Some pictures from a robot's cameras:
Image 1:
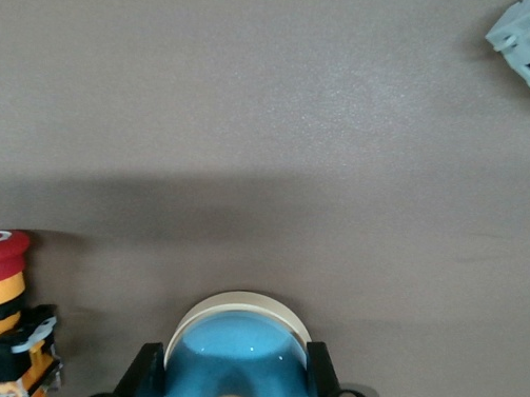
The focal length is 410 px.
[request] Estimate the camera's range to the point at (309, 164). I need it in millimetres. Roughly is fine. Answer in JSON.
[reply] {"value_mm": 170}
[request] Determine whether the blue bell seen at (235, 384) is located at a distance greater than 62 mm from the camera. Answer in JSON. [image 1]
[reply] {"value": true}
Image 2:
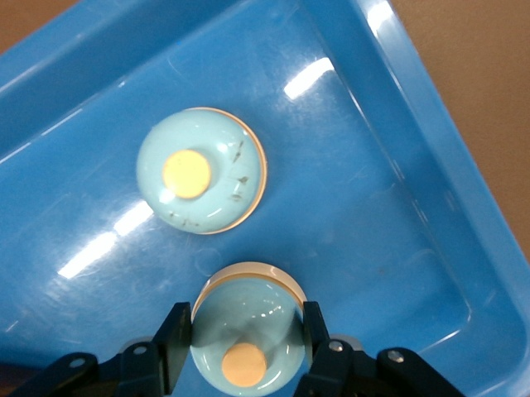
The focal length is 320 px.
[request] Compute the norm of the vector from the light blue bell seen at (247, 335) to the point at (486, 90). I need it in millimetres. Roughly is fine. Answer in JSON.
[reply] {"value_mm": 176}
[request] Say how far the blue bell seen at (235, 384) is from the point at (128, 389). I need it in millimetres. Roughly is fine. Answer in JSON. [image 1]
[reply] {"value_mm": 36}
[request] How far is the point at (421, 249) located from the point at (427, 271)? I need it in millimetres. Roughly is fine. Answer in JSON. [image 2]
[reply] {"value_mm": 14}
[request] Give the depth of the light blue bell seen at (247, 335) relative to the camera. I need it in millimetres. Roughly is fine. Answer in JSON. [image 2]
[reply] {"value_mm": 136}
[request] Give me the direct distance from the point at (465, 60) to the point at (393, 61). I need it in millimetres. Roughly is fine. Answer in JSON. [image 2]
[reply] {"value_mm": 60}
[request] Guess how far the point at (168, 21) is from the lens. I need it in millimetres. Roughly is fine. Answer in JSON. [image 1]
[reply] {"value_mm": 164}
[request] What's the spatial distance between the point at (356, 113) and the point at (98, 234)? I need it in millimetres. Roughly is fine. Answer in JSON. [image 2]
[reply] {"value_mm": 160}
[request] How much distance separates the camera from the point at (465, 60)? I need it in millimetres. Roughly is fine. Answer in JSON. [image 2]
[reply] {"value_mm": 170}
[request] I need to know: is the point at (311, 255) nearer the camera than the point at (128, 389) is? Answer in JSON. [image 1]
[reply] {"value": false}
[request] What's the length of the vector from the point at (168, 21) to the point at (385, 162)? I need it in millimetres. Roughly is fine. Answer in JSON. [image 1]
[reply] {"value_mm": 105}
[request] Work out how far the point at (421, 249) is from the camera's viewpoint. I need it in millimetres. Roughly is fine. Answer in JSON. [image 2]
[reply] {"value_mm": 179}
